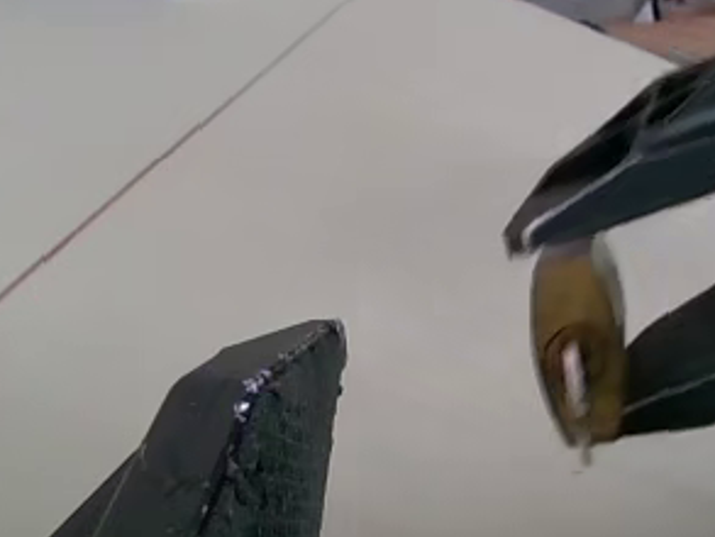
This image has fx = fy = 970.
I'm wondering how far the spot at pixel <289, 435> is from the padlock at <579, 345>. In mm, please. 50 millimetres
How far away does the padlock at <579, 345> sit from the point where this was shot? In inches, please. 4.7 inches
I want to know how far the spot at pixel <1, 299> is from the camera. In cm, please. 28.7 centimetres
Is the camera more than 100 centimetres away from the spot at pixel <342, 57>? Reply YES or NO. NO
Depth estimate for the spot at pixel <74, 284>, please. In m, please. 0.301 metres
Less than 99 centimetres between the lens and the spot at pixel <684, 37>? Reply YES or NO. YES
